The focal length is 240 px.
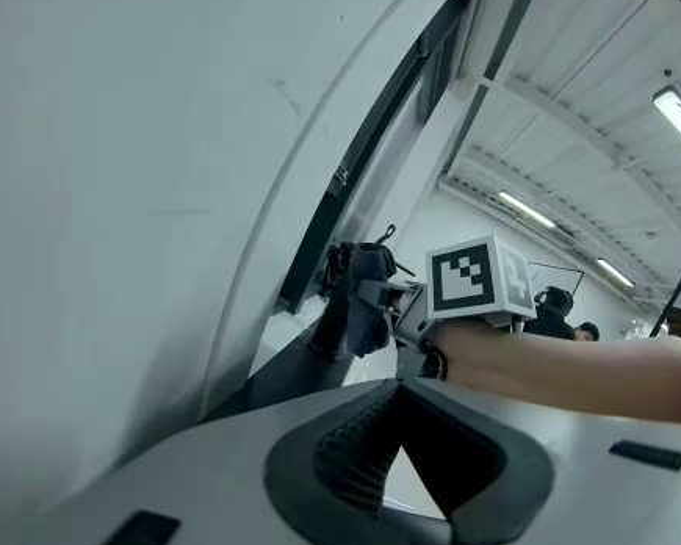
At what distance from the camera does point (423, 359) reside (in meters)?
0.203

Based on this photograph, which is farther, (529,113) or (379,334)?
(529,113)

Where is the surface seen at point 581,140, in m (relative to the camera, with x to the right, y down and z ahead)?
(2.258, -1.322, 1.339)

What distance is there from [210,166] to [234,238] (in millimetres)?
62

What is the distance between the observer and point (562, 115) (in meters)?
1.342

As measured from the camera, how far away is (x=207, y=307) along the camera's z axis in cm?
18.3

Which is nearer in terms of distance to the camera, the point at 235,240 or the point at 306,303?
the point at 235,240

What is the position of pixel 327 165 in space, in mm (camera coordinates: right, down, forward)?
(-17, -115, 245)

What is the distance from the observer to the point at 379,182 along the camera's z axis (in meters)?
2.129

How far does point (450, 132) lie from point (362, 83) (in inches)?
79.63

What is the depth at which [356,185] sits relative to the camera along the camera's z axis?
1.054 metres

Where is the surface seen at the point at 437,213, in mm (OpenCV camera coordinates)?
(1959, -1223, 4473)

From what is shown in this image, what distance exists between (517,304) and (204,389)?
0.298 metres

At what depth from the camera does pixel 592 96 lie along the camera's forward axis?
98.9cm

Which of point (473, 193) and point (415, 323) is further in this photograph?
point (473, 193)

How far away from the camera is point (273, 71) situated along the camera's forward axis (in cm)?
11.6

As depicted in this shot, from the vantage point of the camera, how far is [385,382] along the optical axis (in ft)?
0.334

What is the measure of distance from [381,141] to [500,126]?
8.344 ft

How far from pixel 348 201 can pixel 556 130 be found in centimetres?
268.9

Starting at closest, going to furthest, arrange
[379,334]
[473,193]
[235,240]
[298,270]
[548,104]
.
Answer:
[235,240] < [379,334] < [298,270] < [548,104] < [473,193]

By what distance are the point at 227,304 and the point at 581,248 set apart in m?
5.666

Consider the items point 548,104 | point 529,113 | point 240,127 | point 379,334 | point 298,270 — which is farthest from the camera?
point 529,113

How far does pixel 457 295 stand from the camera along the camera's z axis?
0.171 metres
